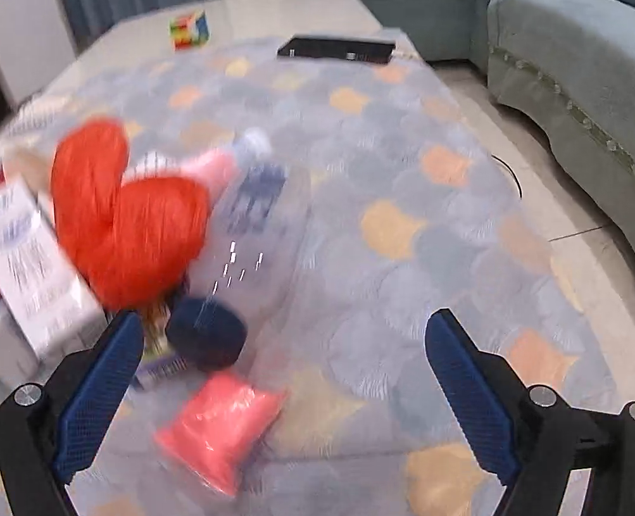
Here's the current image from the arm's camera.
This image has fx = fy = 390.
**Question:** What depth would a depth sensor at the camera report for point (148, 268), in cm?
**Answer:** 19.1 cm.

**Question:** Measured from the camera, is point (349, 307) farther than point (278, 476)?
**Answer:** Yep.

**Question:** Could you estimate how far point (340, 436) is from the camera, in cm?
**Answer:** 18.9 cm.

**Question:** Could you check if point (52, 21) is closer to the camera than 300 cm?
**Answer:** Yep.

